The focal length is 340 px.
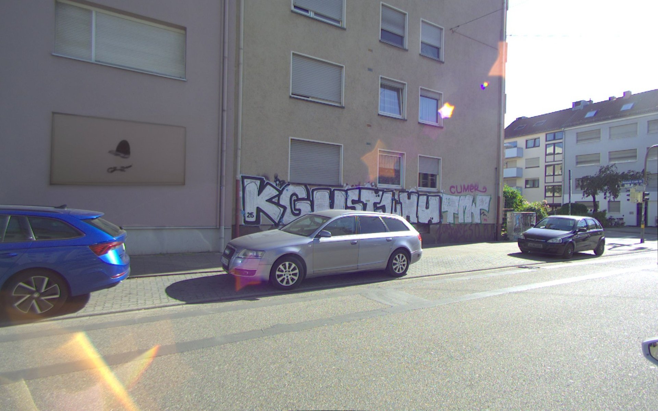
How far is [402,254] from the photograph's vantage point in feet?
26.0

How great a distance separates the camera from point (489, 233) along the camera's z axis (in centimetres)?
1677

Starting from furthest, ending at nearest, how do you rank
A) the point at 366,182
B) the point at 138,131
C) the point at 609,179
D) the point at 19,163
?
the point at 609,179
the point at 366,182
the point at 138,131
the point at 19,163

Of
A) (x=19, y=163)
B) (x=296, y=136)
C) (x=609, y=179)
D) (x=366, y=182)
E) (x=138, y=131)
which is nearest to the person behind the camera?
(x=19, y=163)

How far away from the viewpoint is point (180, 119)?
9432 mm

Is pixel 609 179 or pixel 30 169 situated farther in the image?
pixel 609 179

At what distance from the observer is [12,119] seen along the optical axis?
7.70 m

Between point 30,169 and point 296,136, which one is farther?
point 296,136

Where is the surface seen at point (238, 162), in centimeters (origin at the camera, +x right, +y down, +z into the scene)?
(-286, -133, 1031)

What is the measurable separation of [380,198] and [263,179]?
15.6ft

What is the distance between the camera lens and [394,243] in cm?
775

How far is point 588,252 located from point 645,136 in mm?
36090

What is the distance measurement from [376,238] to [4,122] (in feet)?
28.7

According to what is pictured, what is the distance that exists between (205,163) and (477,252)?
366 inches

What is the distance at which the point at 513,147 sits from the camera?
160ft

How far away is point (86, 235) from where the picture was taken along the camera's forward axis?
5024 millimetres

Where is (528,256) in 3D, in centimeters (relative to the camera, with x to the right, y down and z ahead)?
(663, 156, 1135)

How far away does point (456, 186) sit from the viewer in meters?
15.4

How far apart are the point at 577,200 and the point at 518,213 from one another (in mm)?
33390

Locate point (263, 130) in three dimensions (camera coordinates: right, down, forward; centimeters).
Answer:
(-217, -237, 1073)

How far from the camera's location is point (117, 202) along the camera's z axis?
874cm

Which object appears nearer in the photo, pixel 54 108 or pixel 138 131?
pixel 54 108

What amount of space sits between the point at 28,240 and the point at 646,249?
64.6 ft
